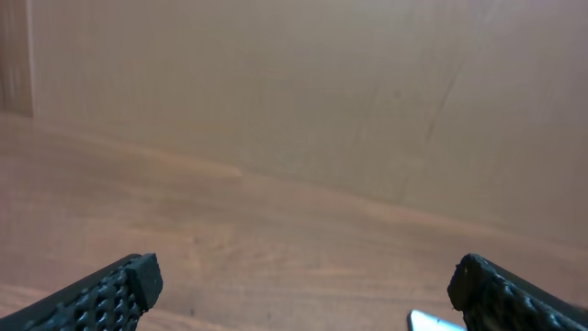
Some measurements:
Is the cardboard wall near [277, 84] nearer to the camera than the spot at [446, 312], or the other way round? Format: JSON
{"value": "spot at [446, 312]"}

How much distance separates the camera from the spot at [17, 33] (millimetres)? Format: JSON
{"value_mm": 547}

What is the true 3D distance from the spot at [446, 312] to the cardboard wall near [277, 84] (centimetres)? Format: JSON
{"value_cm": 47.2}

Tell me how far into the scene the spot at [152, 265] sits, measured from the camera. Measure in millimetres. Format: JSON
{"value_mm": 92}

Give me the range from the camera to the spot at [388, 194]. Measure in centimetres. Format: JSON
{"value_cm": 67.7}

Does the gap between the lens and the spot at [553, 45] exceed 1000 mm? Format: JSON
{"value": false}

